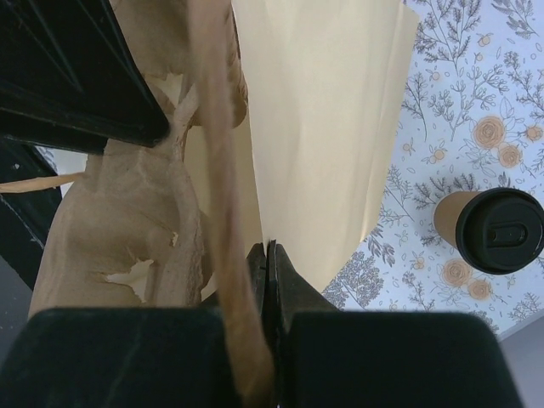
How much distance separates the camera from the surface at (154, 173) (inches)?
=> Somewhere near 5.4 inches.
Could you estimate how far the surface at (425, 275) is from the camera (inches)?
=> Roughly 17.3 inches from the viewpoint.
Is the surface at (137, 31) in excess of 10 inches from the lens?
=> No.
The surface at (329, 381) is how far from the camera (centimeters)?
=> About 3.0 centimeters.
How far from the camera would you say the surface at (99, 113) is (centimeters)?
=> Its depth is about 11.1 centimeters.
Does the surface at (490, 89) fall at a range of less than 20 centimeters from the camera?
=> No.
